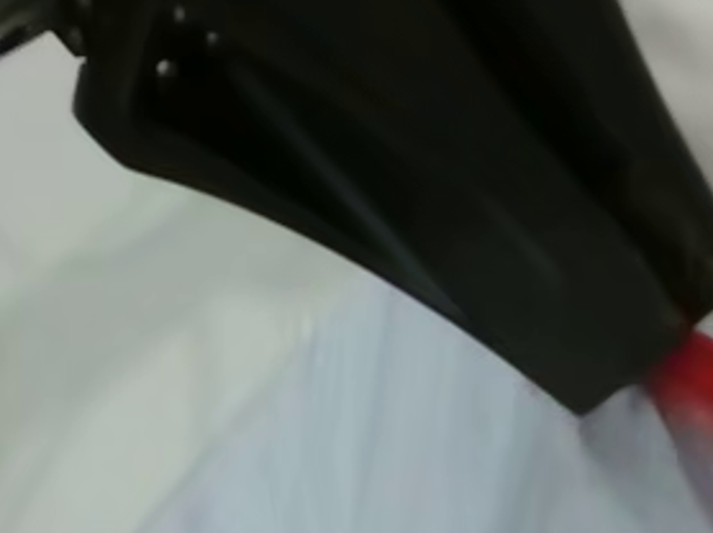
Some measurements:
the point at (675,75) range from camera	14.2 inches
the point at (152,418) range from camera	16.1 inches
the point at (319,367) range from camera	14.9 inches
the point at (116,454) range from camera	16.1 inches
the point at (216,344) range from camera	16.0 inches
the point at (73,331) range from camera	17.6 inches
